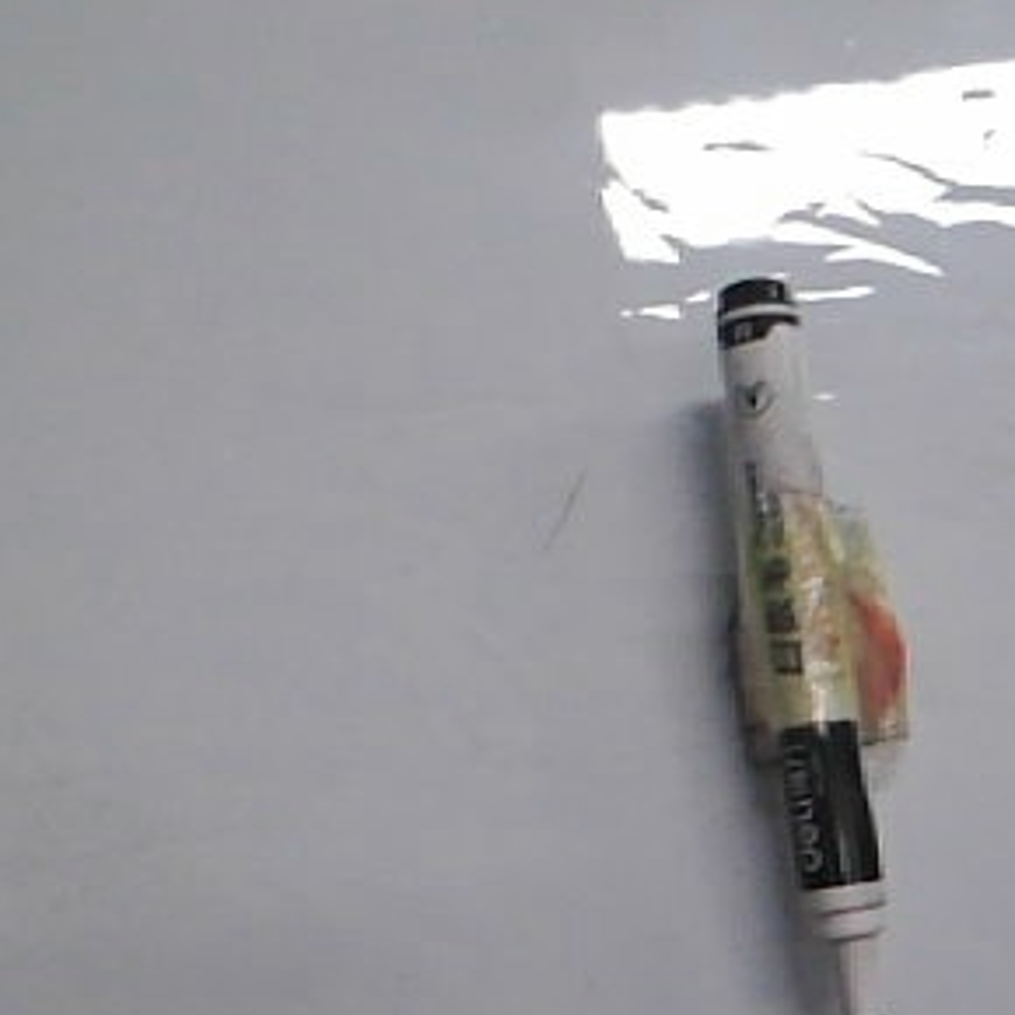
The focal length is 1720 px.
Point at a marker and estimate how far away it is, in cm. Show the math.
Position in the image: (799, 624)
Edge pixels: (757, 675), (854, 664)
Span in the image = sqrt((854 - 757)**2 + (675 - 664)**2) = 98 px
Real span ~ 1.7 cm
Distance = focal length * real span / span in the image = 1720 * 1.7 / 98 = 29.8 cm
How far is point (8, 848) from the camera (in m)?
0.30
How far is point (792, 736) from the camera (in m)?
0.30
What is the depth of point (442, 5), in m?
0.34
